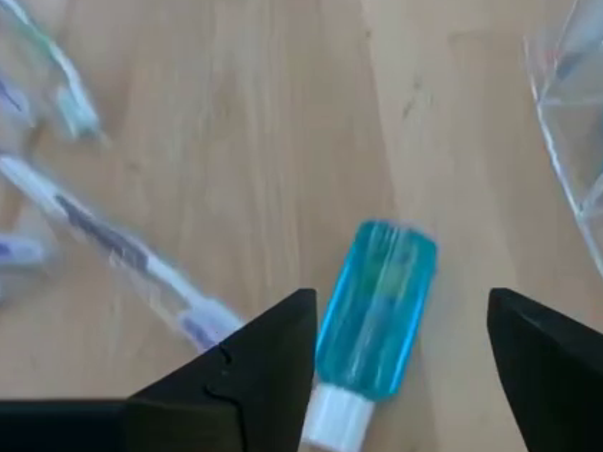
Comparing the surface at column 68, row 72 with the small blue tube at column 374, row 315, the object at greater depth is the surface at column 68, row 72.
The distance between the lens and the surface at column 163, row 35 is 299mm.
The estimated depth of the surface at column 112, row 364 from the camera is 201mm.
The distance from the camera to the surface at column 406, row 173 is 225mm.
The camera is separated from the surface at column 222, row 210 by 230mm.
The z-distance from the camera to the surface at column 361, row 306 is 176mm.
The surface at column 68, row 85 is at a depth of 286mm.
